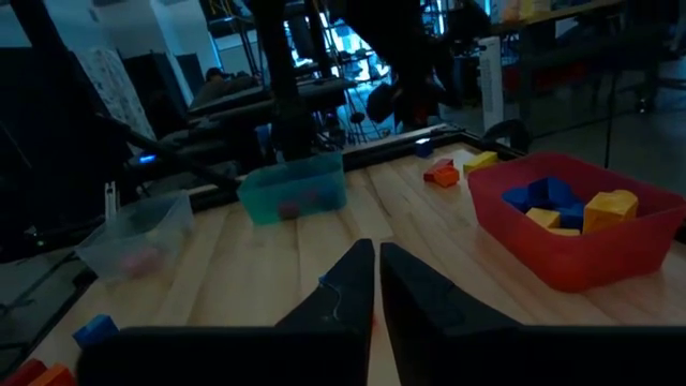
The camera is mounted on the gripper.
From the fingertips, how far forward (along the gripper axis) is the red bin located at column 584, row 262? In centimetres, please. 16 centimetres.
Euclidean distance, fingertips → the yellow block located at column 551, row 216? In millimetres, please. 345 millimetres.
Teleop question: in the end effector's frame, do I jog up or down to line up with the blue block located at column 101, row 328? Down.
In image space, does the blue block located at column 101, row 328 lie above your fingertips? No.
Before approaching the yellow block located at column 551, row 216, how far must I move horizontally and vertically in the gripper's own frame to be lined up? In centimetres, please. Right: 21 centimetres, down: 10 centimetres.
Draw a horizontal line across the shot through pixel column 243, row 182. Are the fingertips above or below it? Below.
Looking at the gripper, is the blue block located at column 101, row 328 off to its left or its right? Left.
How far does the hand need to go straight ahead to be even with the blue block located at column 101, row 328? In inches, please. 8 inches.
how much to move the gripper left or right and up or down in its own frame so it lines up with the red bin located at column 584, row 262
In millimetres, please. Right: 194 millimetres, down: 103 millimetres.
